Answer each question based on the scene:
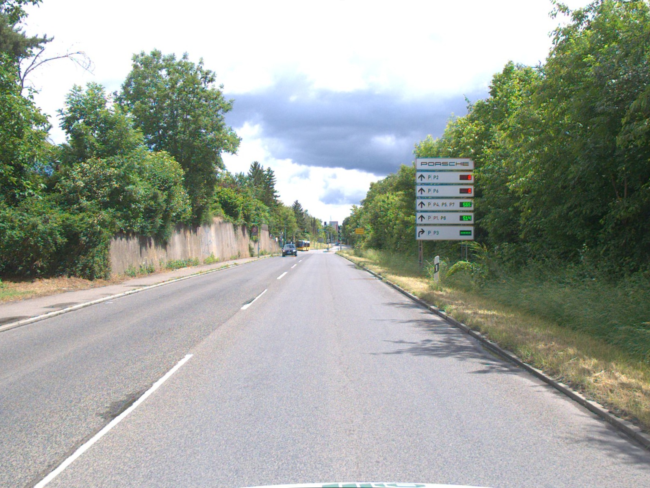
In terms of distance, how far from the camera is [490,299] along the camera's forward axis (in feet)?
53.8

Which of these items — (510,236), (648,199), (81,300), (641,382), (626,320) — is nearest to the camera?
(641,382)

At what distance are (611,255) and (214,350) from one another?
11.8 m

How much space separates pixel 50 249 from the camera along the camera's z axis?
21696mm

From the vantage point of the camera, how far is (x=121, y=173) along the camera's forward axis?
81.9 ft

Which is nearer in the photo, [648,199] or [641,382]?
[641,382]

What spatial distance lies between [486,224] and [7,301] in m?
16.5

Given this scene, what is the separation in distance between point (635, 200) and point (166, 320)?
11163 mm

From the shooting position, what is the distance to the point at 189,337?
1080 cm

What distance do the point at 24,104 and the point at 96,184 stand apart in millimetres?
3697

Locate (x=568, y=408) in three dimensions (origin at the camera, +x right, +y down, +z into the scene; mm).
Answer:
(2279, 1472, 6111)

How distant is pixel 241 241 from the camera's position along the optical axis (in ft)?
223

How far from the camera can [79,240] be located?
23.3 m

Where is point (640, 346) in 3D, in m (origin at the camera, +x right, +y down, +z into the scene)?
(4.26, 1.32, 8.75)

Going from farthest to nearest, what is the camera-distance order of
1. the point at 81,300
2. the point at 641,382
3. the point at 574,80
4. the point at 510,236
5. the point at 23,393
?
the point at 510,236
the point at 81,300
the point at 574,80
the point at 23,393
the point at 641,382

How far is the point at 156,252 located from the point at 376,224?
139 ft

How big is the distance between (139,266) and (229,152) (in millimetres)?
12901

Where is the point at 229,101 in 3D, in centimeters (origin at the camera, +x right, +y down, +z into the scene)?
(-622, -880, 4275)

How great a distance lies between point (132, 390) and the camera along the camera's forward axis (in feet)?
23.2

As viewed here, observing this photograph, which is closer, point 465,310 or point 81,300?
point 465,310

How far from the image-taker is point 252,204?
234ft

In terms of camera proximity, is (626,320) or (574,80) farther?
(574,80)

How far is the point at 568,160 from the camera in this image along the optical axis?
54.8ft
